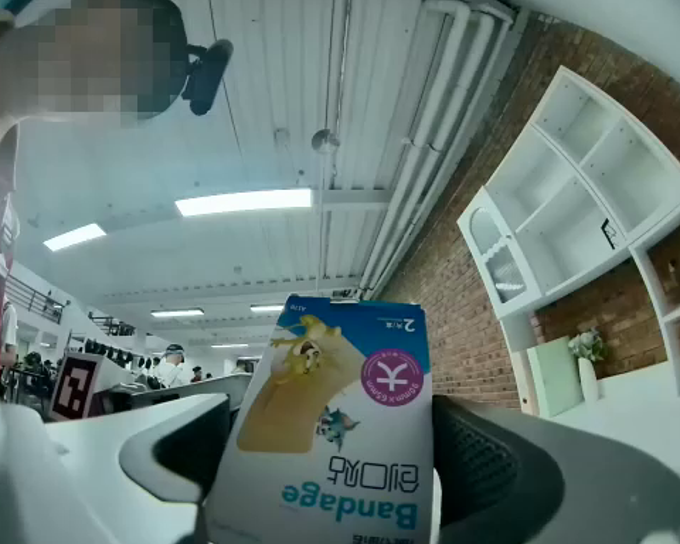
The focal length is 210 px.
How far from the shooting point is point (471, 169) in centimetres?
132.7

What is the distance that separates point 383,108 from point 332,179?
748 mm

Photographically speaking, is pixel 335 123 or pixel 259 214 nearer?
pixel 335 123

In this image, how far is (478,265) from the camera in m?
1.031

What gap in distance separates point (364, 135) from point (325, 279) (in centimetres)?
252.4

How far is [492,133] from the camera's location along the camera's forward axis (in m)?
1.070

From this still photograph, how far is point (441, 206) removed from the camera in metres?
1.750

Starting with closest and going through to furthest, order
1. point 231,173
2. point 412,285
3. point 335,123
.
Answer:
point 335,123, point 231,173, point 412,285

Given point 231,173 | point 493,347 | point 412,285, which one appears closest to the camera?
point 493,347

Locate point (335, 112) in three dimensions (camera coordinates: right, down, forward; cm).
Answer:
(-2.6, -115.2, 139.6)

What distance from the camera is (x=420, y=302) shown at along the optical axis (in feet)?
7.585

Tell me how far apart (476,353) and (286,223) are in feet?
7.363

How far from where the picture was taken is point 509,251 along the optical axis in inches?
32.74

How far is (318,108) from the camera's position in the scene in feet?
4.508

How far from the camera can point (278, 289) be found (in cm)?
364.4

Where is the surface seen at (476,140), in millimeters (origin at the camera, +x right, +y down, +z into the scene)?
(899, -888, 1213)

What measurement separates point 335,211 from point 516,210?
1.700m

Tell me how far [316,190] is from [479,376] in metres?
2.098

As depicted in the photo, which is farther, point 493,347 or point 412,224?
point 412,224

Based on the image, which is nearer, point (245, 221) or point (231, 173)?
point (231, 173)

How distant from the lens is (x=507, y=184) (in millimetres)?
899

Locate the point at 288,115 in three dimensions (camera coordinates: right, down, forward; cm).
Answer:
(-35.9, -115.0, 139.3)

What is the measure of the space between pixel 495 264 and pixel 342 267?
2622 millimetres
